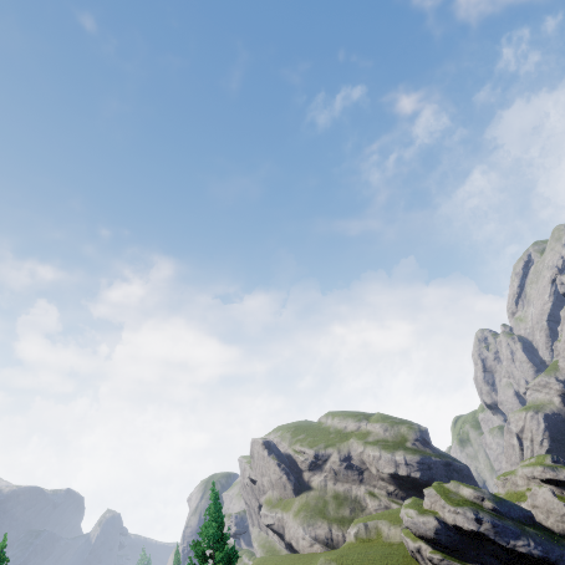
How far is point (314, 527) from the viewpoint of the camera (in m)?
67.6

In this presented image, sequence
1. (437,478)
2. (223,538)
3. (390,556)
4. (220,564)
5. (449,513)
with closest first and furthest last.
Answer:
(220,564)
(223,538)
(449,513)
(390,556)
(437,478)

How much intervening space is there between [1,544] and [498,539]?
4765 cm

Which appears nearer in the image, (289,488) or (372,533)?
(372,533)

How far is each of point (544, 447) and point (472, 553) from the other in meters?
46.0

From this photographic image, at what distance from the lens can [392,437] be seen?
7847 centimetres

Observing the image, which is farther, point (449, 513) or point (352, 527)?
point (352, 527)

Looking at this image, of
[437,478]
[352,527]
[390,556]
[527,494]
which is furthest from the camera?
[437,478]

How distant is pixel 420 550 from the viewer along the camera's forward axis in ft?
158

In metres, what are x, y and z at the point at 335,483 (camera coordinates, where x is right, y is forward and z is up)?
(9.18, 75.21, -37.86)

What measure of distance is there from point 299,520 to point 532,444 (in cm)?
4956

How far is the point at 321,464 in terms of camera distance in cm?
7838

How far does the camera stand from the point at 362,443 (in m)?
77.4

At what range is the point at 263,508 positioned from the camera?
3122 inches

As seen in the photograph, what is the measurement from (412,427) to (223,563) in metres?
60.2

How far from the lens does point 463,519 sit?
4596 cm

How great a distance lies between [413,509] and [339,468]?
2805cm

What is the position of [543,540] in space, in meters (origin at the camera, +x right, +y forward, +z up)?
(26.84, 44.49, -27.33)

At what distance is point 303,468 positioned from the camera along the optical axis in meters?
79.5

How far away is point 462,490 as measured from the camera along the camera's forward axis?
49.8 m

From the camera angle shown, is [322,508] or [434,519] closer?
[434,519]

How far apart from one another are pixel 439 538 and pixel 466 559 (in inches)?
122

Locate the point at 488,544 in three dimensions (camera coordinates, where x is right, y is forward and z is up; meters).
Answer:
(22.00, 45.73, -28.86)
